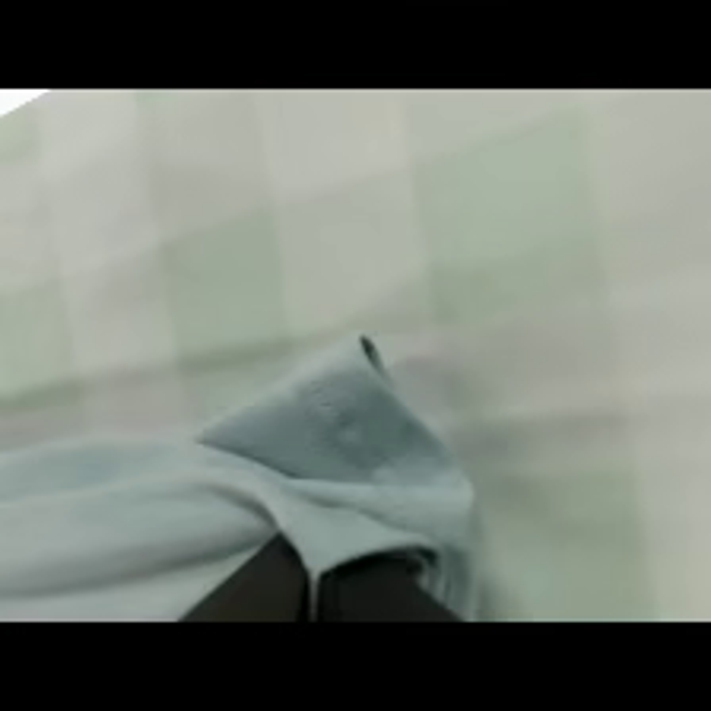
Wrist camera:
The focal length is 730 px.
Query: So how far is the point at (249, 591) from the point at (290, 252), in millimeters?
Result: 89 millimeters.
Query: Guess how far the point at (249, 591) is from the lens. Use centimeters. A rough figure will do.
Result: 14 centimeters.
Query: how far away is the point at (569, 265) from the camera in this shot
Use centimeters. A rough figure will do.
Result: 16 centimeters.
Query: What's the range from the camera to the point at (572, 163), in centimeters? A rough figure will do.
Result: 16 centimeters.
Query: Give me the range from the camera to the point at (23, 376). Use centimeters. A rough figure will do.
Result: 24 centimeters.
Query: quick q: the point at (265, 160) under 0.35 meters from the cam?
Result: Yes.
